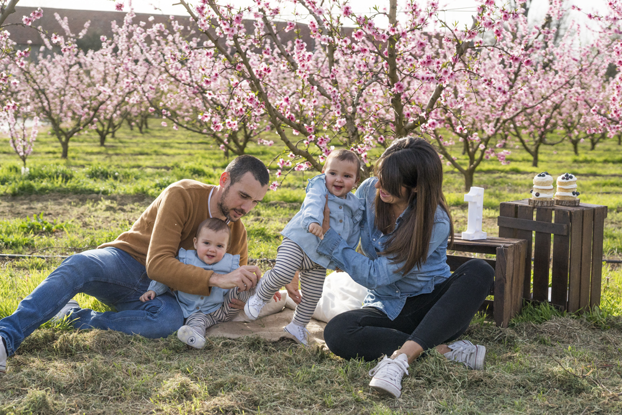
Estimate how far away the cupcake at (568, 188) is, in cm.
349.0
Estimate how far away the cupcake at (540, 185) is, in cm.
351.0
